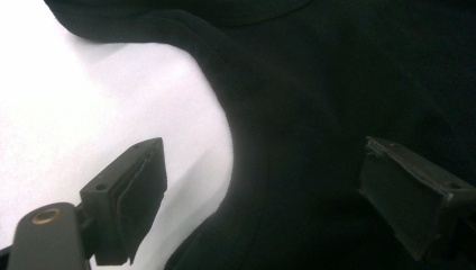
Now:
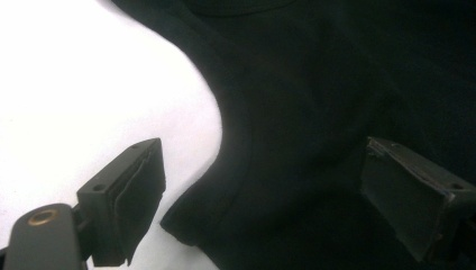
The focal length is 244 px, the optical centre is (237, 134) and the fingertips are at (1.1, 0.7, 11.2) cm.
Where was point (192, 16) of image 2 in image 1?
[197, 19]
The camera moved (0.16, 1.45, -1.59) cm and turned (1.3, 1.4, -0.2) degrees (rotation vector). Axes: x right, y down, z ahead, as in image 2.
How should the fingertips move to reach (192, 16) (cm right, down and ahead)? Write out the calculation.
Same point in image 1: (197, 19)
Lens distortion: small
Without the rotation = (197, 19) rotated by (-1.3, -1.4, 0.2) degrees = (192, 25)
Disparity in y = 25 - 16 = 9 px, too small to triangulate
Depth ≈ 17.2 cm
Right of the camera = (x - centre x) × depth / focal length = (192 - 237) × 17.2 / 244 = -3.2 cm
Down from the camera = (y - centre y) × depth / focal length = (16 - 134) × 17.2 / 244 = -8.3 cm
From the fingertips = (right, down, depth) - fingertips = (-3.2, -8.3, 17.2) - (1.1, 0.7, 11.2) = (-4.3, -9.0, 6.0) cm
Is that point where the fingertips would close? no
